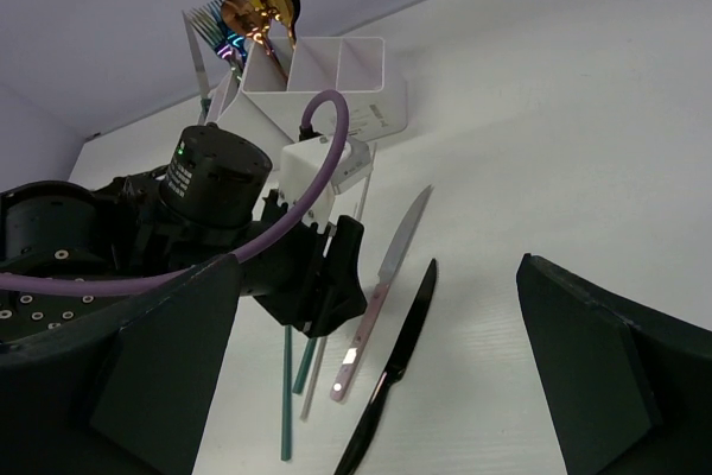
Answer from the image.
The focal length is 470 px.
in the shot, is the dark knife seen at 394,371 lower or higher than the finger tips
In the shot, the dark knife seen at 394,371 appears lower than the finger tips.
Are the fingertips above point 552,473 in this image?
Yes.
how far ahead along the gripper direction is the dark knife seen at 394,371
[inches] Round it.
Close to 3 in.
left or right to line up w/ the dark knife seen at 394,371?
That's right.
